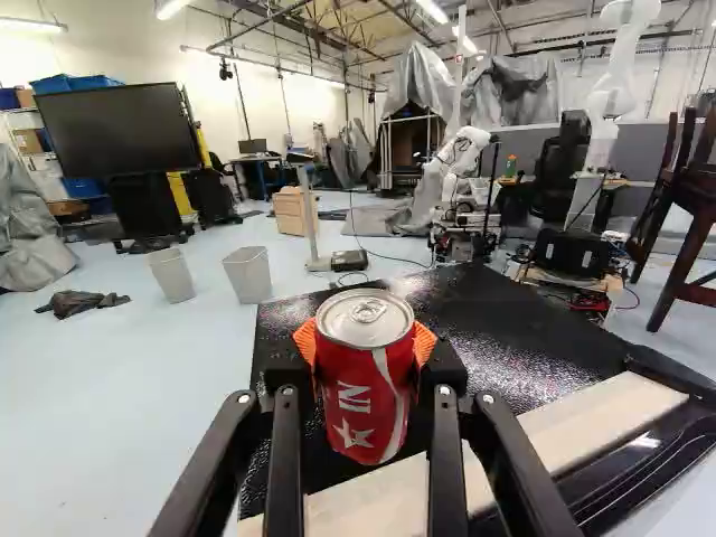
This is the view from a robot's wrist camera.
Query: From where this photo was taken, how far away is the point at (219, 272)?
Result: Maybe 2.74 m.
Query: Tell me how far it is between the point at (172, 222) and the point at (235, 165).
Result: Estimated: 3.52 m.
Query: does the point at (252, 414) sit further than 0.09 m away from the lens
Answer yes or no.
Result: yes
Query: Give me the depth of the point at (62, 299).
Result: I'd estimate 2.13 m.
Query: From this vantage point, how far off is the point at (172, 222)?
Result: The depth is 3.61 m.
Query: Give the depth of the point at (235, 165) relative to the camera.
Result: The point at (235, 165) sits about 6.45 m away.
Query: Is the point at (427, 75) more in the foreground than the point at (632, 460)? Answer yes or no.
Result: no
